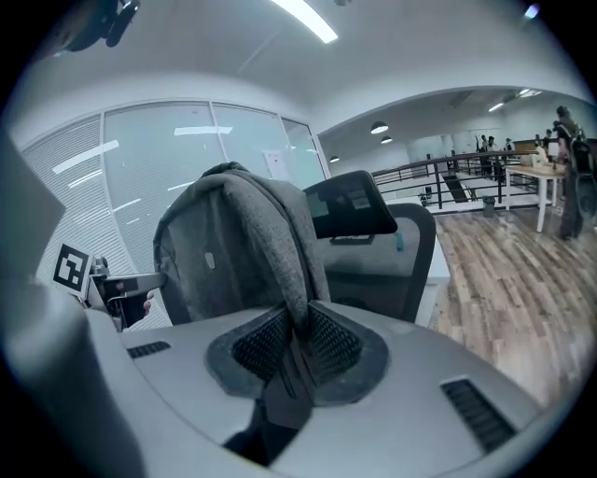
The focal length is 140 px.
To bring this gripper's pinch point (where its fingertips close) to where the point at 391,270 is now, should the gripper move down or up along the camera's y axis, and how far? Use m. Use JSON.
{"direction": "down", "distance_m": 0.045}

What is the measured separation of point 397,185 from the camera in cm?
275.1

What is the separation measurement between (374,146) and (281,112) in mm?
2632

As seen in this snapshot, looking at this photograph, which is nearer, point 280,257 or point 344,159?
point 280,257

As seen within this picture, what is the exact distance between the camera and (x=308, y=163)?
242.3 centimetres

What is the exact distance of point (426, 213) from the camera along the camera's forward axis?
27.5 centimetres

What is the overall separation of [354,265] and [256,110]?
7.591 ft

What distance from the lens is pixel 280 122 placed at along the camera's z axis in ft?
6.22

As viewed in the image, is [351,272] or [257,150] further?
[257,150]

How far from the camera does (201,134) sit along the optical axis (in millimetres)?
1045

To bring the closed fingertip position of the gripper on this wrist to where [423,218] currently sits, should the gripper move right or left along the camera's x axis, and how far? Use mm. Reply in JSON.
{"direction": "right", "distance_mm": 307}

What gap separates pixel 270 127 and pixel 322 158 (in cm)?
137.7

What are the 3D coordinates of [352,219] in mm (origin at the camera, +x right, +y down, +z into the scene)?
(135, -41, 364)

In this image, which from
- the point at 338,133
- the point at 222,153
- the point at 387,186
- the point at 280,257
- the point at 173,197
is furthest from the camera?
the point at 338,133

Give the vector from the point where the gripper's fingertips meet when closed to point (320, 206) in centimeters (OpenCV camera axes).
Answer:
(6.5, -14.1, 31.8)

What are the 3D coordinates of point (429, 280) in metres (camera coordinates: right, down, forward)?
(0.337, 0.120, 0.286)

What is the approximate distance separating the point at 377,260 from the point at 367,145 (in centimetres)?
412.0

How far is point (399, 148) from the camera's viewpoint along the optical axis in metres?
2.84

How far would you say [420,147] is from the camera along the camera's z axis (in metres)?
2.53

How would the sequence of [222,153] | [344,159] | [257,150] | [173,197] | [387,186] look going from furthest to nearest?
[344,159]
[387,186]
[257,150]
[222,153]
[173,197]

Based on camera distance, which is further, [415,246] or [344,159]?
[344,159]

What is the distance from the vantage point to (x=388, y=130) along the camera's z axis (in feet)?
9.05

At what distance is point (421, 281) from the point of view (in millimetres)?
284

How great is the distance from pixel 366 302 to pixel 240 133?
1.97m

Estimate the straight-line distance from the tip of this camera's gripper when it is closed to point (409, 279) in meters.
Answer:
0.36

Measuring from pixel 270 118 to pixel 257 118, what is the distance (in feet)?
0.84

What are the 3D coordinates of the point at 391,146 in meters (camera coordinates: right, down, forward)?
(2.323, -2.312, 2.927)
